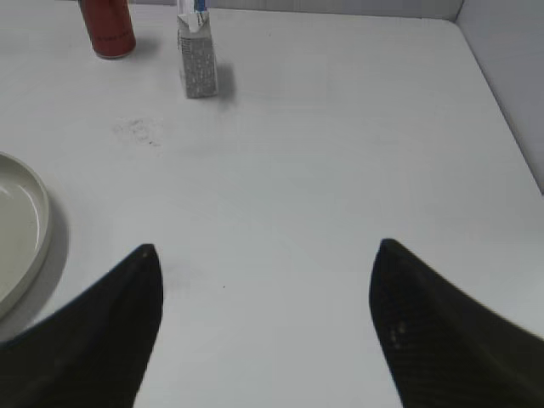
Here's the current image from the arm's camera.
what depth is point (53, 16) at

about 27.1 in

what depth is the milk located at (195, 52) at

about 19.3 in

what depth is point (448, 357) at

about 3.0 in

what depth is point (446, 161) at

about 19.3 in

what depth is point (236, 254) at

about 15.8 in

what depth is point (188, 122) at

about 20.6 in

